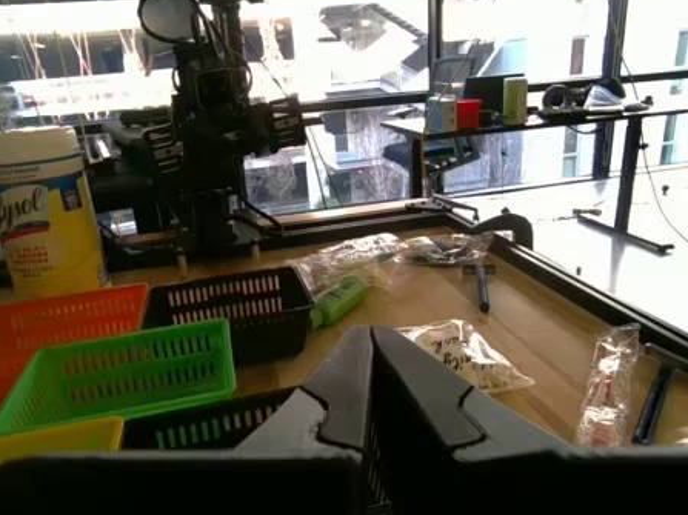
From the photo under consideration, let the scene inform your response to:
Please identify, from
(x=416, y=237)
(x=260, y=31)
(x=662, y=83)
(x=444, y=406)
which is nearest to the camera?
(x=444, y=406)

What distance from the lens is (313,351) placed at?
468mm

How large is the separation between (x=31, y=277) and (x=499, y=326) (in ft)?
1.68

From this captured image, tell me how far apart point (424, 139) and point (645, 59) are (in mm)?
2809

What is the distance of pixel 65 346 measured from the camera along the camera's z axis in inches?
15.25

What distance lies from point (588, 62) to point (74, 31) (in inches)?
149.95

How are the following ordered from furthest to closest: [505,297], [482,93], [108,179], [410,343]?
[482,93]
[108,179]
[505,297]
[410,343]

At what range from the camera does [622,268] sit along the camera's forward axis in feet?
8.97

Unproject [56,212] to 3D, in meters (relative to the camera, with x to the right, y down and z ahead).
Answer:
(-0.321, -0.050, 0.542)

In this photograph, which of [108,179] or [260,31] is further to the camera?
[260,31]

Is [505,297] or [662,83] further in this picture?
[662,83]

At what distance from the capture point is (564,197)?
3.87 m

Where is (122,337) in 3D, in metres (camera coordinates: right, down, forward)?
(-0.180, 0.065, 0.397)

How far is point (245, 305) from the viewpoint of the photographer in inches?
20.72

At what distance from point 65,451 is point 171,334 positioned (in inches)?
5.27

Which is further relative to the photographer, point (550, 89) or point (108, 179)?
point (550, 89)

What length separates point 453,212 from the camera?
80.6cm

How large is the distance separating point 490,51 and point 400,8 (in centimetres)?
77.3

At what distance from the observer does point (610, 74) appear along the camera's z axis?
161.59 inches

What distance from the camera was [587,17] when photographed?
3.92m

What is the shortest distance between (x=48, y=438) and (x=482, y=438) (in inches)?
12.17

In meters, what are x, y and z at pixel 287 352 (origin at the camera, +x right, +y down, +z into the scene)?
(-0.053, 0.088, 0.458)

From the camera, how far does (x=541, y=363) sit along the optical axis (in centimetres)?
42.6
